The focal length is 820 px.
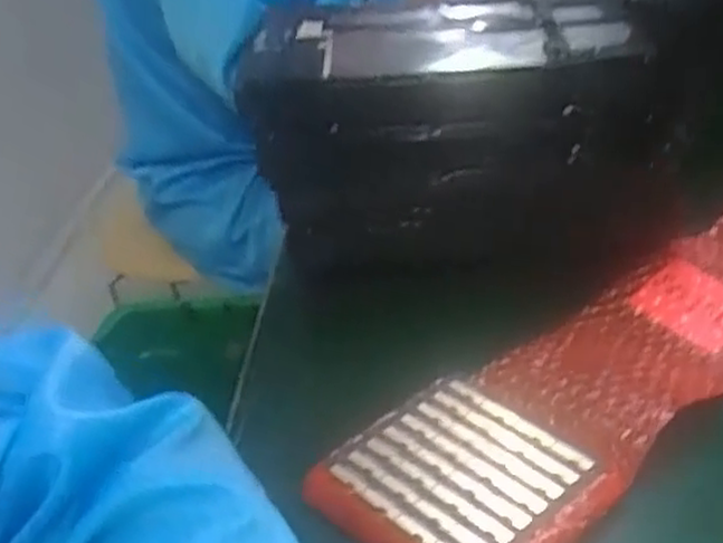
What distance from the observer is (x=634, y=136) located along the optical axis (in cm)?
49.4

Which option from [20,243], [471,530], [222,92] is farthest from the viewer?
[20,243]

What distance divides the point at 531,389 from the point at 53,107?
84.0cm

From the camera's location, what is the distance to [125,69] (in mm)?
1076

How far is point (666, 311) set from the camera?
504 millimetres

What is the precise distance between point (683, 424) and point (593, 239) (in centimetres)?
15.0

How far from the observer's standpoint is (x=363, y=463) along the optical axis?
412 millimetres

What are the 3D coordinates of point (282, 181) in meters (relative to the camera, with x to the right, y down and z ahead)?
(-0.045, -0.052, 0.511)

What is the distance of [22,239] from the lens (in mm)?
1177

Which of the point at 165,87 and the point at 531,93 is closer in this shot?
the point at 531,93

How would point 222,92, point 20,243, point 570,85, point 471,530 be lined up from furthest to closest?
point 20,243
point 222,92
point 570,85
point 471,530

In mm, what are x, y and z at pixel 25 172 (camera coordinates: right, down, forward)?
(-424, -121, 1153)

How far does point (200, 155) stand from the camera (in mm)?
1100

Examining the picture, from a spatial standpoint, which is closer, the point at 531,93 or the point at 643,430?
the point at 643,430

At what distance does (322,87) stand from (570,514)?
0.913 feet

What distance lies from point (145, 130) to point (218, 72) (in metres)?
0.203

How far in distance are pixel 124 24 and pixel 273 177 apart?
23.76 inches

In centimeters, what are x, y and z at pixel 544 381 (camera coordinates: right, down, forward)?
(10.6, 6.3, 45.6)

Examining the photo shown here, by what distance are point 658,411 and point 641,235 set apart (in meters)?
0.156

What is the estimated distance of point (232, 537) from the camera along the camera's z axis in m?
0.277

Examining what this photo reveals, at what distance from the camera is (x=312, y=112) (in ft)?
1.624

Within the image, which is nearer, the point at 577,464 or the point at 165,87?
the point at 577,464

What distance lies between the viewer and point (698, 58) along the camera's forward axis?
33.72 inches
